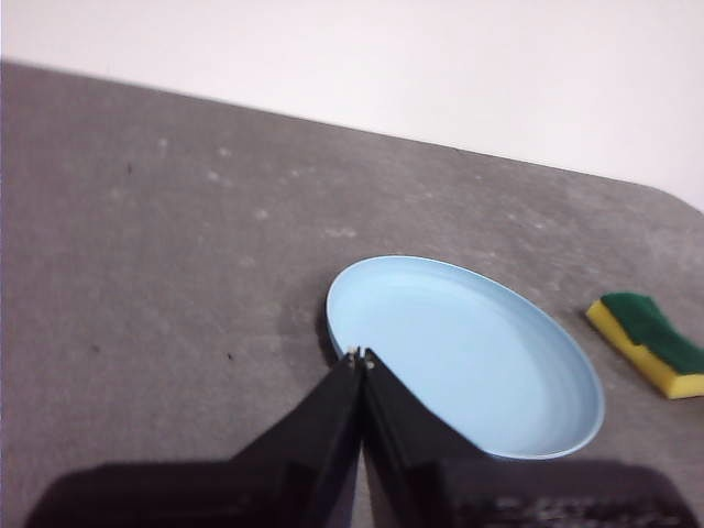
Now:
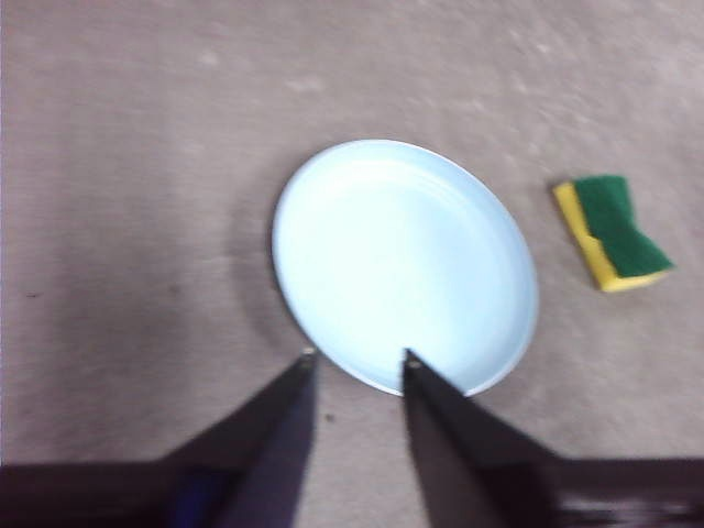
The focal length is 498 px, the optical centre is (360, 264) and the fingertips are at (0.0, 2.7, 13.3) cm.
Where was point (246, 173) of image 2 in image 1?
[296, 281]
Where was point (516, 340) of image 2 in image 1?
[585, 429]
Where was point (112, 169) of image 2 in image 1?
[178, 271]
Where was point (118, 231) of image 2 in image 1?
[178, 311]
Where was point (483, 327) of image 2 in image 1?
[548, 413]
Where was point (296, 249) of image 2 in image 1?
[346, 332]
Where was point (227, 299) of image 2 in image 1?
[280, 368]
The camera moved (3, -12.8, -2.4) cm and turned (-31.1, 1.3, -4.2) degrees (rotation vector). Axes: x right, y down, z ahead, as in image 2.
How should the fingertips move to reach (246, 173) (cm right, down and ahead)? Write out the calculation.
In image 1: (296, 281)
Lens distortion: small
Corrected for the turn = (296, 281) rotated by (31.1, -1.3, 4.2) degrees = (284, -20)
Shift in y = -20 − 173 = -193 px
Pixels from centre = -20 − 264 = -284 px
Depth = (focal length × move down − pixels from centre × move ahead) / shift = (498 × (-12.8) − (-284) × (-2.4)) / (-193) = (-6374.4 − 681.6) / (-193) = -7056 / (-193) = 36.6 cm
Right of the camera = (x − centre x) × depth / focal length = (246 − 360) × 36.6 / 498 = -8.4 cm
Down from the camera = (y − centre y) × depth / focal length = (173 − 264) × 36.6 / 498 = -6.7 cm
From the fingertips = (right, down, depth) − fingertips = (-8.4, -6.7, 36.6) − (0.0, 2.7, 13.3) = (-8.4, -9.4, 23.3) cm
Would the fingertips close on that exact spot? no
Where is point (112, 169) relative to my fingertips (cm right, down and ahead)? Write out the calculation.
In image 1: (178, 271)
Lens distortion: small
Corrected for the turn = (178, 271) rotated by (31.1, -1.3, 4.2) degrees = (144, -46)
Shift in y = -46 − 169 = -215 px
Pixels from centre = -46 − 264 = -310 px
Depth = (focal length × move down − pixels from centre × move ahead) / shift = (498 × (-12.8) − (-310) × (-2.4)) / (-215) = (-6374.4 − 744) / (-215) = -7118.4 / (-215) = 33.1 cm
Right of the camera ≈ -16.3 cm
Down from the camera ≈ -6.3 cm
From the fingertips = (right, down, depth) − fingertips = (-16.3, -6.3, 33.1) − (0.0, 2.7, 13.3) = (-16.3, -9.0, 19.8) cm
Would the fingertips close on that exact spot? no
